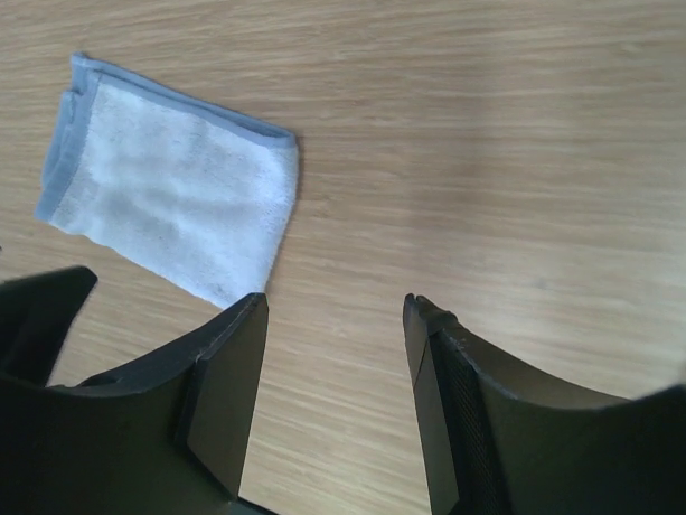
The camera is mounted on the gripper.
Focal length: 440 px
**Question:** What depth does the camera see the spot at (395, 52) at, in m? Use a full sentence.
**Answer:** Measured from the camera, the spot at (395, 52) is 0.257 meters away.

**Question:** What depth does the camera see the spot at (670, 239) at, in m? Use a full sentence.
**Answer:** Measured from the camera, the spot at (670, 239) is 0.218 meters away.

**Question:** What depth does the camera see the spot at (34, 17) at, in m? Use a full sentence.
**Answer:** Measured from the camera, the spot at (34, 17) is 0.388 meters away.

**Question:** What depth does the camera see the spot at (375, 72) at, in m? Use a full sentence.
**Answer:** Measured from the camera, the spot at (375, 72) is 0.265 meters away.

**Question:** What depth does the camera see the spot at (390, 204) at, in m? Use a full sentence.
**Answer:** Measured from the camera, the spot at (390, 204) is 0.280 meters away.

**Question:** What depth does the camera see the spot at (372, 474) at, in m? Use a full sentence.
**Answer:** Measured from the camera, the spot at (372, 474) is 0.333 meters away.

